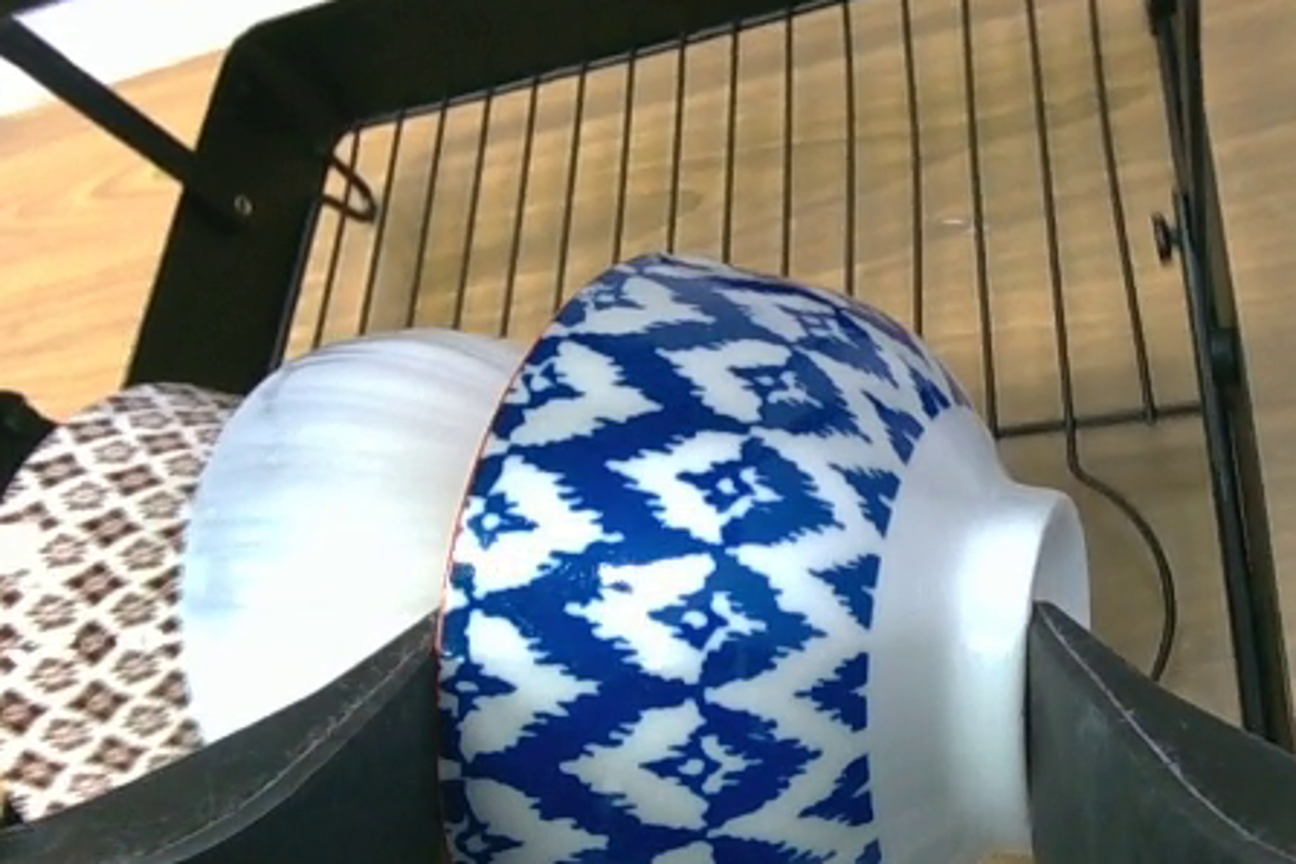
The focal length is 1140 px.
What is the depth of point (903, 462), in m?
0.129
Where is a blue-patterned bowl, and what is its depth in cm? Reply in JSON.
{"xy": [746, 575], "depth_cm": 11.5}
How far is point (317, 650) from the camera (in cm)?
19.2
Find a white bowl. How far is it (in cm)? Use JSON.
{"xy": [340, 465], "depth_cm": 19.9}
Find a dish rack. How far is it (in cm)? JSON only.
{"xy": [888, 68], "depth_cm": 34.9}
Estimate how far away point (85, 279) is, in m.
0.457
